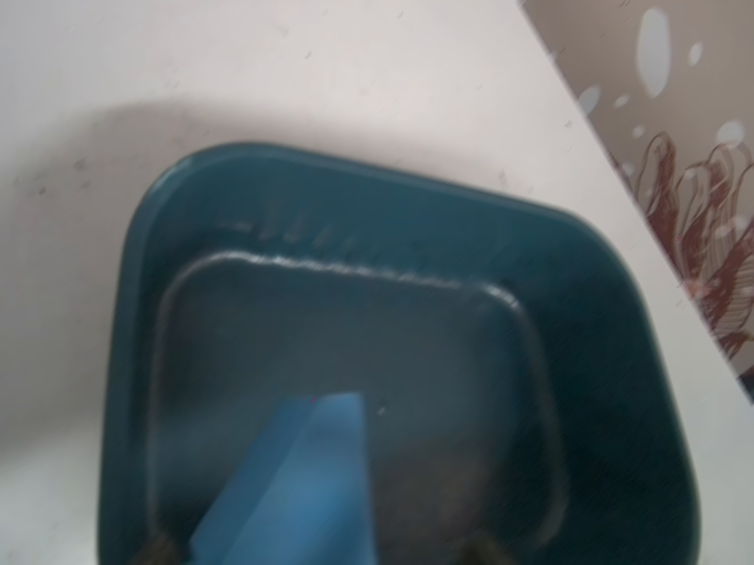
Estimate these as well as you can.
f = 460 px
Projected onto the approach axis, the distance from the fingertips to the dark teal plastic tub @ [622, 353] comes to 13 centimeters.
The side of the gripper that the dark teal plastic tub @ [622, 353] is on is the right.
